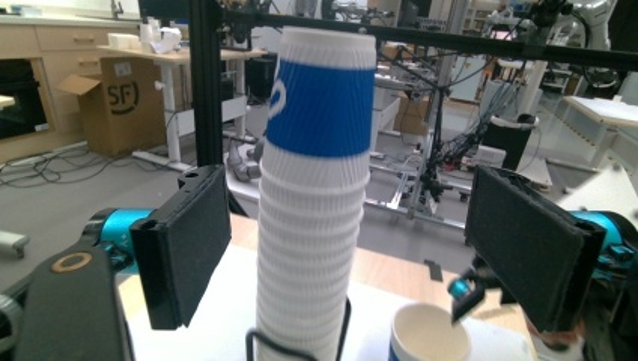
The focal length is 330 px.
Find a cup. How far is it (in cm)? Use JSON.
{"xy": [426, 339], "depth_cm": 33.9}
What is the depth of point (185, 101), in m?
2.25
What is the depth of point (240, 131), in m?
2.79
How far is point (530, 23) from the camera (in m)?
0.80
